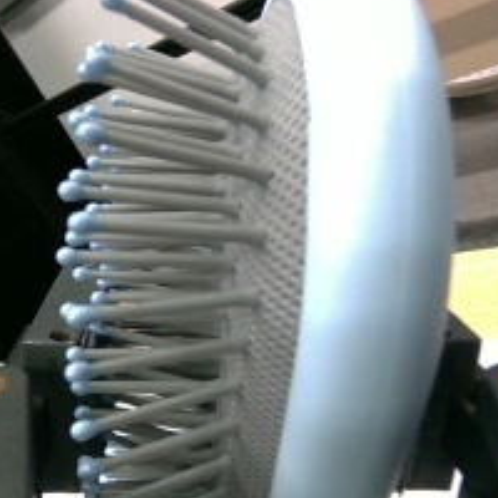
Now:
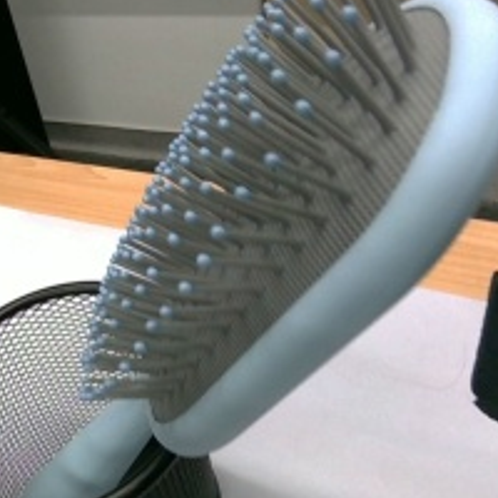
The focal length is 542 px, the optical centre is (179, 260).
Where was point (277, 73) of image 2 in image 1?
moved
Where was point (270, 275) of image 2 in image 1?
moved
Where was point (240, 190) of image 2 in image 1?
moved
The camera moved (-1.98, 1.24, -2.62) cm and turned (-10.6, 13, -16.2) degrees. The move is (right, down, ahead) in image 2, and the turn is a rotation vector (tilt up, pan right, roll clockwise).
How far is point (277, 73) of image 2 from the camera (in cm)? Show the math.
Match in image 1: it moved, so can't triangulate
Depth ≈ 8.8 cm
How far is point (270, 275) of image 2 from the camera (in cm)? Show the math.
Match in image 1: it moved, so can't triangulate
Depth ≈ 9.4 cm
